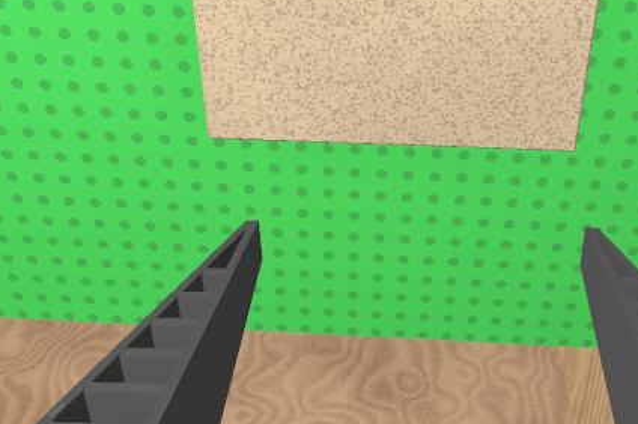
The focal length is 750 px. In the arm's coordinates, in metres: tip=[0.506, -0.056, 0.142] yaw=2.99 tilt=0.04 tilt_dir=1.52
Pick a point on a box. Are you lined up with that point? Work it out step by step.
Box: pixel (394, 24)
Spot straight below the gripper: (423, 53)
Error right in the image: about -0.008 m
Error up in the image: about 0.009 m
Image right, in the arm's axes = (cos(yaw), sin(yaw)) = (cos(2.99), sin(2.99)) = (-0.989, 0.151)
Image up, in the arm's axes = (-sin(yaw), cos(yaw)) = (-0.151, -0.989)
Move = error right * image right + error up * image up = -0.008 * (-0.989, 0.151) + 0.009 * (-0.151, -0.989) = (0.007, -0.010) m
Target = tip + move = (0.506, -0.056) + (0.007, -0.010) = (0.513, -0.066) m
Distance to move = sqrt(0.007^2 + (-0.010)^2) = 0.012 m
Lined up (within 0.02 m)? 0.012 < 0.02, so yes
